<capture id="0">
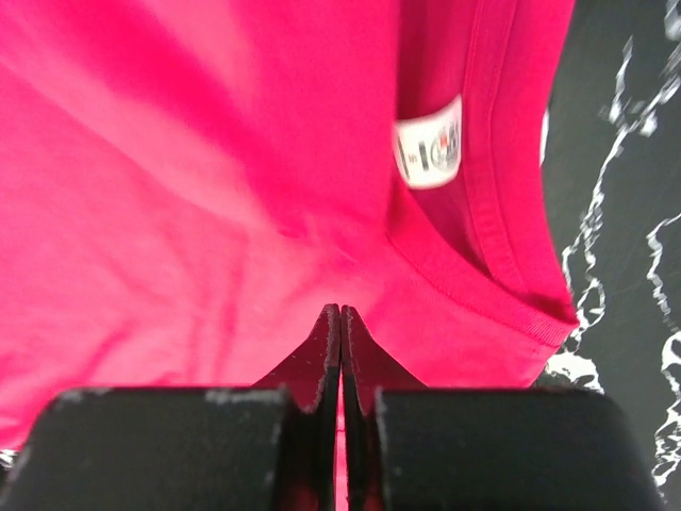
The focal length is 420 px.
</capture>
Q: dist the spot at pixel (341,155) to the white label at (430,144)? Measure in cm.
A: It's about 3.2 centimeters.
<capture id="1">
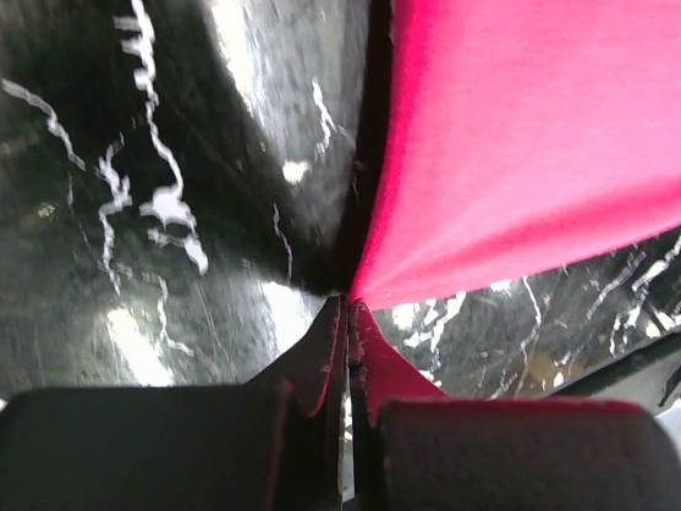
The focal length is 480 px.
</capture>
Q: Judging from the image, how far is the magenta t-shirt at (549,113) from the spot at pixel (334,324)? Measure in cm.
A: Best guess: 8.6 centimeters.
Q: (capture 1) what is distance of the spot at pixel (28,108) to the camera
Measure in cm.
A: Roughly 8.9 centimeters from the viewpoint.
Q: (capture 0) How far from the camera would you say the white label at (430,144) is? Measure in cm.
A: Its depth is about 14.7 centimeters.
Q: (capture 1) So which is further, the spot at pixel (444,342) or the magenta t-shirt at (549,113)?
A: The spot at pixel (444,342) lies farther out.
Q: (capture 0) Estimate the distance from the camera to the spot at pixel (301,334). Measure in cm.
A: Roughly 21.5 centimeters from the viewpoint.
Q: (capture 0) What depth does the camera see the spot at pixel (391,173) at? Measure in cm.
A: Around 15.5 centimeters.
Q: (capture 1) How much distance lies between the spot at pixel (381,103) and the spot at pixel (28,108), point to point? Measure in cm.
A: It comes to 7.5 centimeters.
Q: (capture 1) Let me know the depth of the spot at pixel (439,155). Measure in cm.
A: It's about 13.0 centimeters away.
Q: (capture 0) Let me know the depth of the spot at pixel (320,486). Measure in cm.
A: I'd say 6.5 centimeters.
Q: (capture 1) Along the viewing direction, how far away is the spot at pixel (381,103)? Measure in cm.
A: 11.8 centimeters from the camera.
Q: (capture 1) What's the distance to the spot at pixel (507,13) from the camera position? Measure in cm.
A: Close to 11.1 centimeters.
